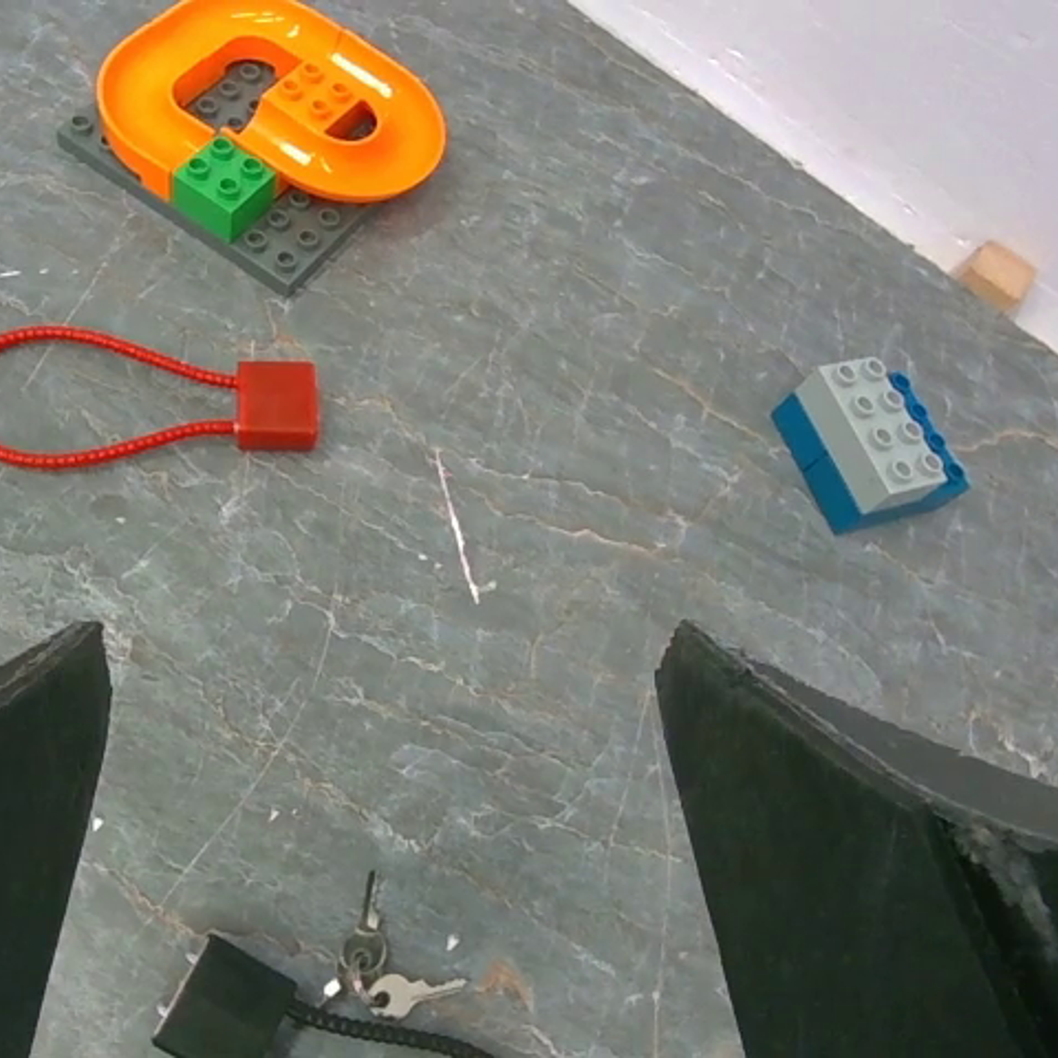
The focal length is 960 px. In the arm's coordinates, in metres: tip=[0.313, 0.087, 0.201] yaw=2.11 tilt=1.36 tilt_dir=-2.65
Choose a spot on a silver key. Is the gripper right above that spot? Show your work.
Silver key: pixel (395, 992)
Where the gripper would land: (267, 833)
Error right in the picture ≈ 0.043 m
Error up in the picture ≈ -0.049 m
Picture right, in the arm's axes = (cos(yaw), sin(yaw)) = (cos(2.11), sin(2.11)) = (-0.513, 0.858)
Picture up, in the arm's axes = (-sin(yaw), cos(yaw)) = (-0.858, -0.513)
Move = error right · picture right + error up · picture up = 0.043 · (-0.513, 0.858) + (-0.049) · (-0.858, -0.513) = (0.020, 0.062) m
New position = tip + move = (0.313, 0.087) + (0.020, 0.062) = (0.333, 0.149) m
Length of the move = √(0.020² + 0.062²) = 0.065 m
Lined up (within 0.02 m)? 0.065 ≥ 0.02, so no
